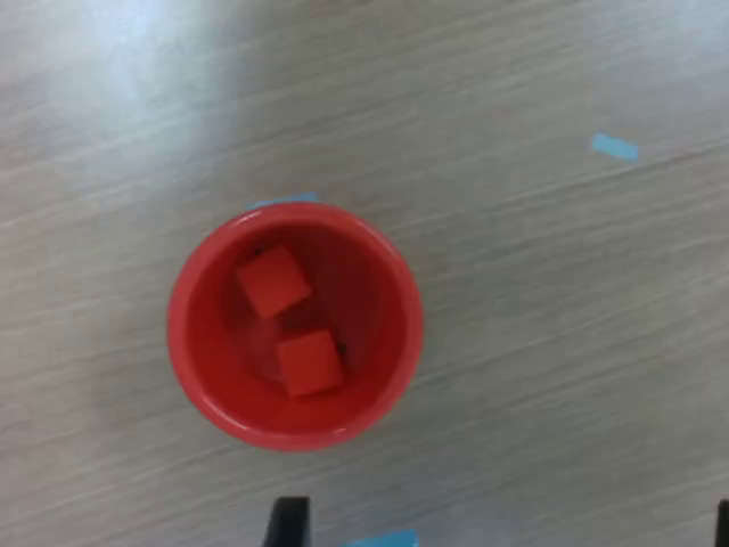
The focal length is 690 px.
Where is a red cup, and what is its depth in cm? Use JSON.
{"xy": [366, 299], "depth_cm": 32.9}
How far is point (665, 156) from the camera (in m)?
0.338
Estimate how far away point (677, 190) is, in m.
0.341
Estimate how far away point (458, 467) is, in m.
0.352
